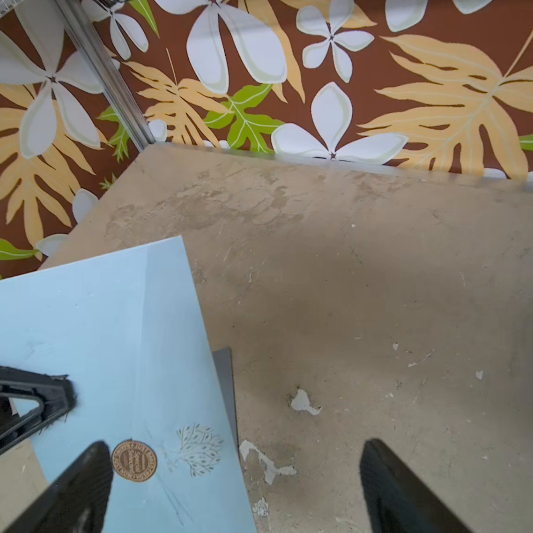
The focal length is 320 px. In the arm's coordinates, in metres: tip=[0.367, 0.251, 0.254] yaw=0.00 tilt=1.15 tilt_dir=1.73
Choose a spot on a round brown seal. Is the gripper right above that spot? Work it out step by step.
Round brown seal: at (134, 460)
Where the gripper would land: (322, 513)
Offset right in the picture ~ -0.081 m
Offset up in the picture ~ 0.014 m
Picture right, in the arm's axes = (cos(yaw), sin(yaw)) = (cos(0.00), sin(0.00)) = (1.000, 0.000)
Picture up, in the arm's axes = (-sin(yaw), cos(yaw)) = (0.000, 1.000)
Move = offset right * picture right + offset up * picture up = -0.081 * (1.000, 0.000) + 0.014 * (0.000, 1.000) = (-0.081, 0.014) m
Target = tip + move = (0.367, 0.251) + (-0.081, 0.014) = (0.286, 0.265) m
Distance to move = sqrt((-0.081)**2 + 0.014**2) = 0.082 m
Lined up (within 0.02 m)? 0.082 >= 0.02, so no
